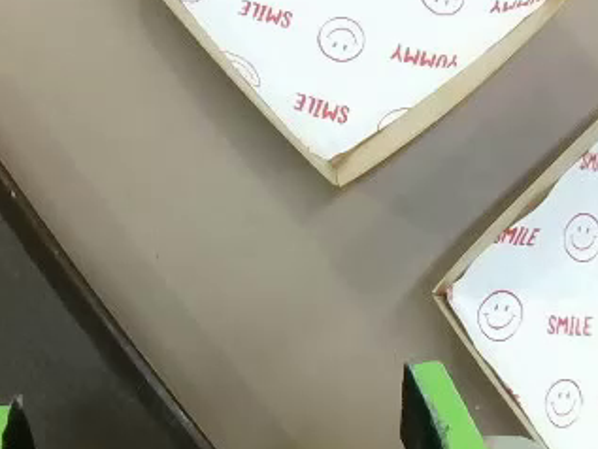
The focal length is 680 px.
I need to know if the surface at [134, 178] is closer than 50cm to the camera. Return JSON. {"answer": true}
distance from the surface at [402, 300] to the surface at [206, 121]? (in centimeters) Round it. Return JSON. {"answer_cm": 10}
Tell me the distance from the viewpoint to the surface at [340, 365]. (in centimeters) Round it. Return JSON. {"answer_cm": 24}
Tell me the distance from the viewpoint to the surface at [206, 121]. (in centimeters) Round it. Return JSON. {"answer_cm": 25}
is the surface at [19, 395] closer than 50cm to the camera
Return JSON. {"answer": true}
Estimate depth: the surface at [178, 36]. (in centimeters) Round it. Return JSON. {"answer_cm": 25}
